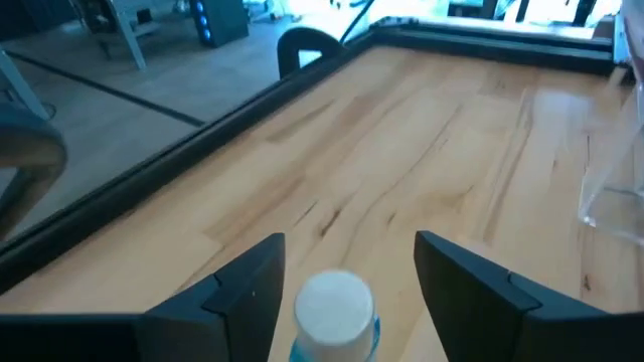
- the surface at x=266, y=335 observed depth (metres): 0.083
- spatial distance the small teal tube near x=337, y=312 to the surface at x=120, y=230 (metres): 0.220
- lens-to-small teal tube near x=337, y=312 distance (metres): 0.087
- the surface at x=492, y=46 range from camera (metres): 0.433
